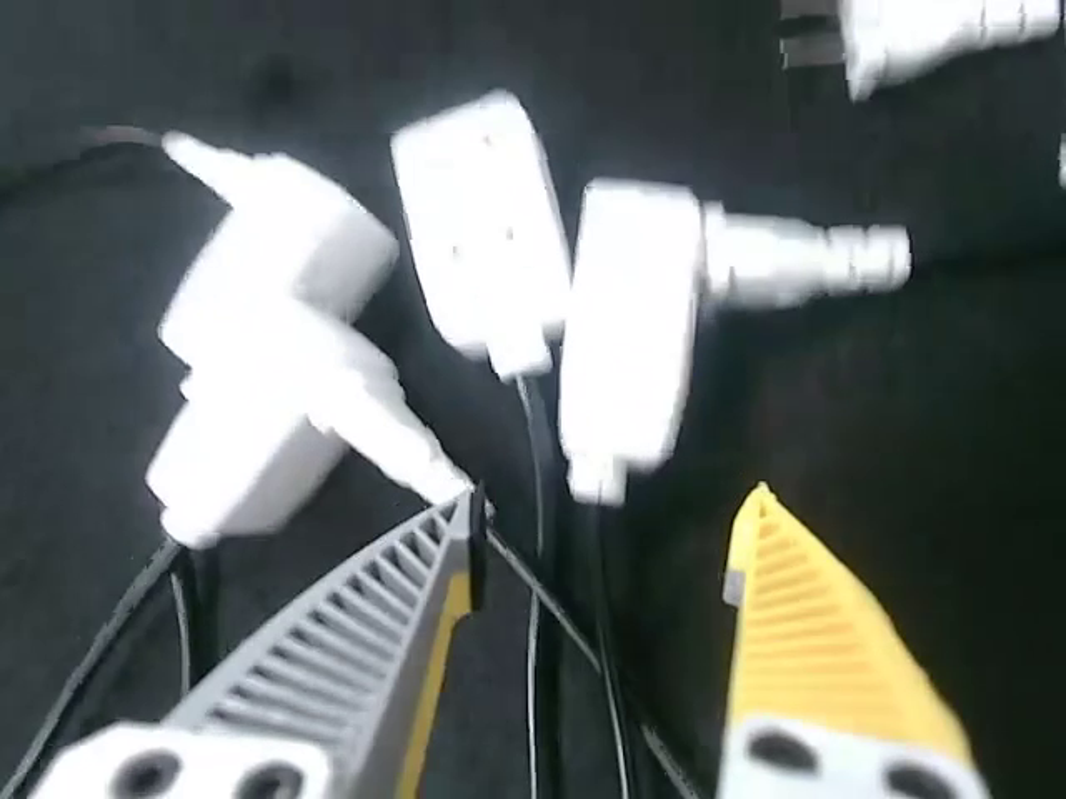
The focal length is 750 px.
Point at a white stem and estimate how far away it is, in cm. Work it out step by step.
Location: (800, 257)
Edges: (701, 254), (910, 262)
Apparent span = √((910 - 701)² + (262 - 254)²) = 209 px
Physical span ≈ 3.8 cm
Distance = focal length · physical span / apparent span = 750 · 3.8 / 209 = 13.6 cm
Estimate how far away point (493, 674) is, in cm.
15.2
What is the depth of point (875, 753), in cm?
7.1
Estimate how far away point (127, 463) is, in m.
0.189
